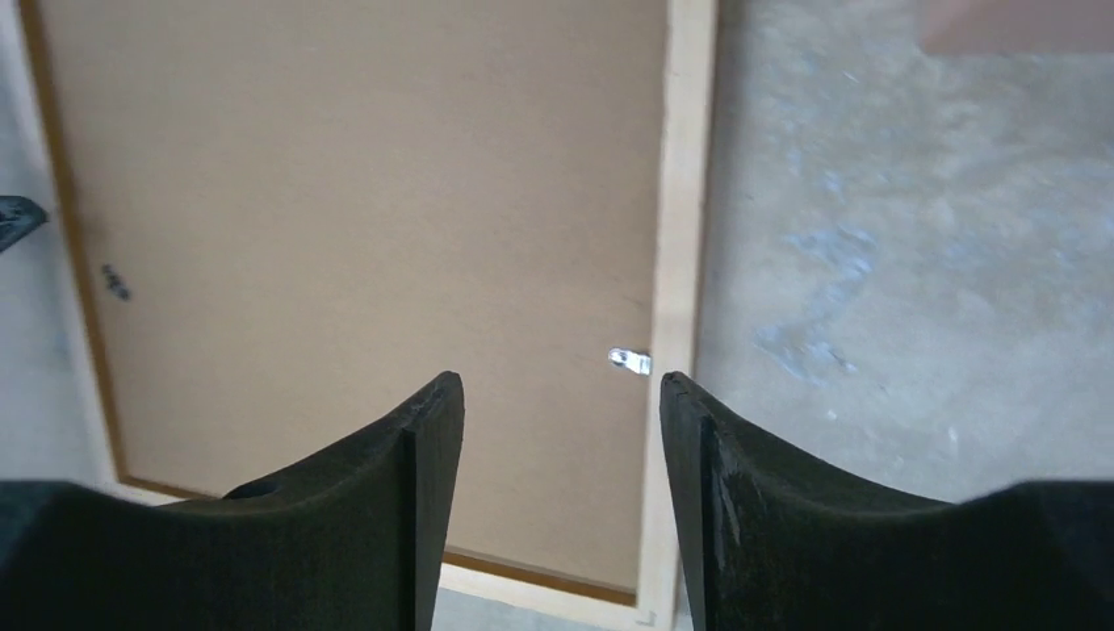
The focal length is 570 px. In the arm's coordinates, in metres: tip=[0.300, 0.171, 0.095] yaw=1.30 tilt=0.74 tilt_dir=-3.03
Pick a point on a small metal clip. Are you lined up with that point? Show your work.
Small metal clip: at (632, 360)
Spot straight below the gripper: (630, 321)
Gap right in the image: about 0.002 m
Gap up in the image: about -0.016 m
Image right, in the arm's axes = (cos(yaw), sin(yaw)) = (cos(1.30), sin(1.30)) = (0.267, 0.964)
Image up, in the arm's axes = (-sin(yaw), cos(yaw)) = (-0.964, 0.267)
Move = gap right * image right + gap up * image up = 0.002 * (0.267, 0.964) + (-0.016) * (-0.964, 0.267) = (0.016, -0.002) m
Target = tip + move = (0.300, 0.171) + (0.016, -0.002) = (0.316, 0.169) m
Distance to move = sqrt(0.016^2 + (-0.002)^2) = 0.016 m
Lined up (within 0.02 m)? 0.016 < 0.02, so yes
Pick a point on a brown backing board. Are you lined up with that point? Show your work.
Brown backing board: at (365, 167)
Spot straight below the gripper: (630, 321)
Gap right in the image: about -0.118 m
Gap up in the image: about 0.061 m
Image right, in the arm's axes = (cos(yaw), sin(yaw)) = (cos(1.30), sin(1.30)) = (0.267, 0.964)
Image up, in the arm's axes = (-sin(yaw), cos(yaw)) = (-0.964, 0.267)
Move = gap right * image right + gap up * image up = -0.118 * (0.267, 0.964) + 0.061 * (-0.964, 0.267) = (-0.090, -0.097) m
Target = tip + move = (0.300, 0.171) + (-0.090, -0.097) = (0.210, 0.074) m
Distance to move = sqrt((-0.090)^2 + (-0.097)^2) = 0.132 m
Lined up (within 0.02 m)? 0.132 >= 0.02, so no
